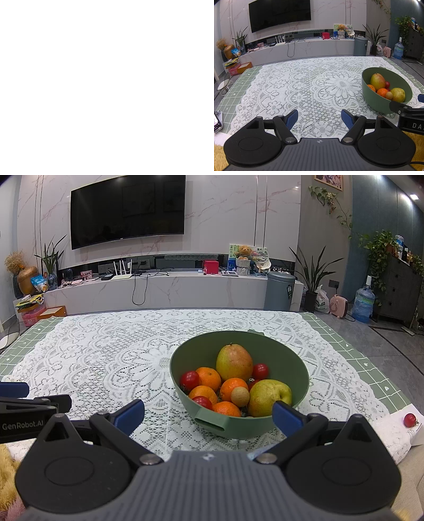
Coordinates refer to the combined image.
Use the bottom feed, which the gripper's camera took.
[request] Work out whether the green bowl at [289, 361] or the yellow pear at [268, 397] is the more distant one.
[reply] The green bowl
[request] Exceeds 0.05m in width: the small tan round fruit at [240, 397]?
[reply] No
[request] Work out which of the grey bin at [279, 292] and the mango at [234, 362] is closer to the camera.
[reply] The mango
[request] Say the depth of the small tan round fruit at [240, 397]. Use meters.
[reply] ~0.265m
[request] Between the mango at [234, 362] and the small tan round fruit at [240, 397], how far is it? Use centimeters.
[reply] ~6.9cm
